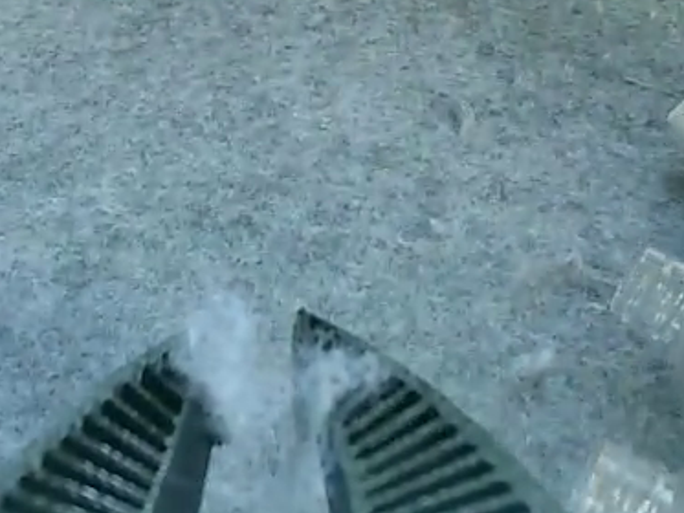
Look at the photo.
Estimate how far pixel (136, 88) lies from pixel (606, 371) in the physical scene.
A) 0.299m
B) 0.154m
B) 0.154m
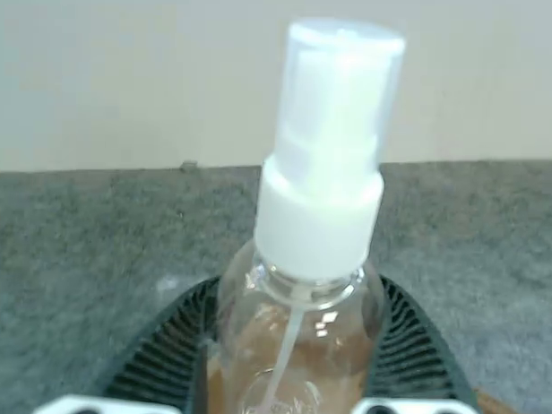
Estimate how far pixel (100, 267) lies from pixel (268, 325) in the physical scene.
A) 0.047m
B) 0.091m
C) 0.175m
C) 0.175m
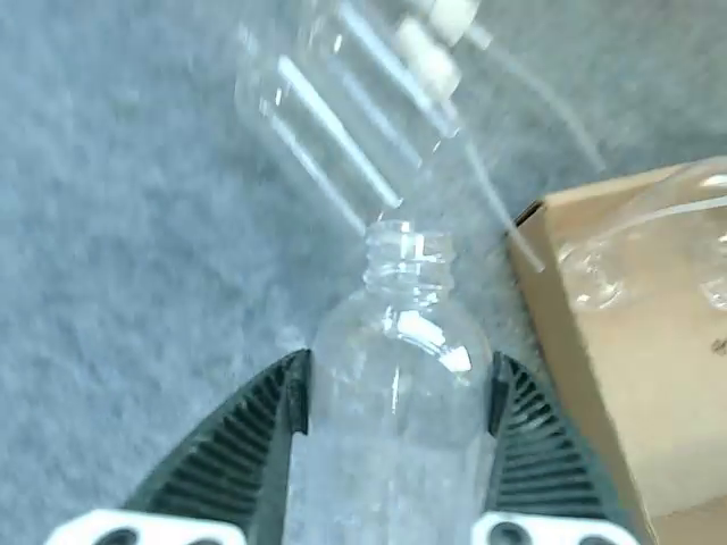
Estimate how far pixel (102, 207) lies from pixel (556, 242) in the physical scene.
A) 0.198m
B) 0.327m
A) 0.198m
